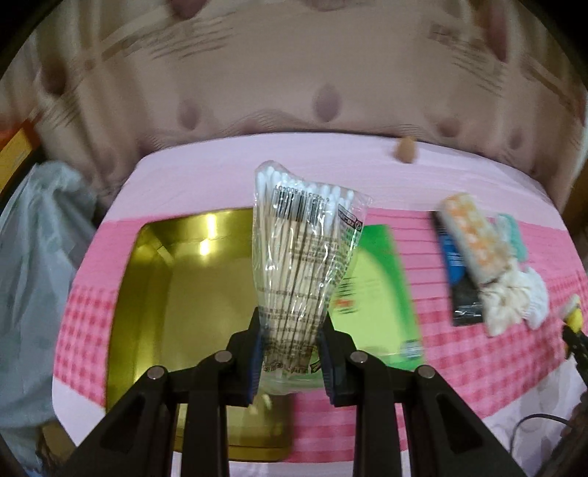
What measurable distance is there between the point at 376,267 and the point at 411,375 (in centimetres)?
11.1

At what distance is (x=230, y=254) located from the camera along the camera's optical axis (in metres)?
0.260

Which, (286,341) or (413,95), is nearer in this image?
(286,341)

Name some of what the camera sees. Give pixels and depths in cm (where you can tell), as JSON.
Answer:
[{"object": "green tissue box", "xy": [375, 293], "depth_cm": 15.6}, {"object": "grey plastic bag", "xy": [32, 278]}, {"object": "gold tin tray", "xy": [177, 297], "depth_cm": 23.2}]

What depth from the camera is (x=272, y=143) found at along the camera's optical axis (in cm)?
39.3

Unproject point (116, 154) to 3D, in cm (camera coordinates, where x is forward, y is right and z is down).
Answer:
(36.3, -39.4, -22.2)

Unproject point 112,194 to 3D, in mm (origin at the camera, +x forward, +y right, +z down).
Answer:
(429, -453, -148)

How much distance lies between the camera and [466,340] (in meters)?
0.181

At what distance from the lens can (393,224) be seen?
275 millimetres

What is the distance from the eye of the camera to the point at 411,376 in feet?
0.215

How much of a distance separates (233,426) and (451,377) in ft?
0.728

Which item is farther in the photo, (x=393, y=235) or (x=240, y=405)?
(x=393, y=235)

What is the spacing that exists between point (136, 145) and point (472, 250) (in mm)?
698

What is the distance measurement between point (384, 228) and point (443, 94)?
0.370 metres

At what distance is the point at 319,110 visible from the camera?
367 mm

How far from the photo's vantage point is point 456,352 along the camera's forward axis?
0.577ft

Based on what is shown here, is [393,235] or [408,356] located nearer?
[408,356]

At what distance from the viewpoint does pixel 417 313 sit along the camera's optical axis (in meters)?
0.208
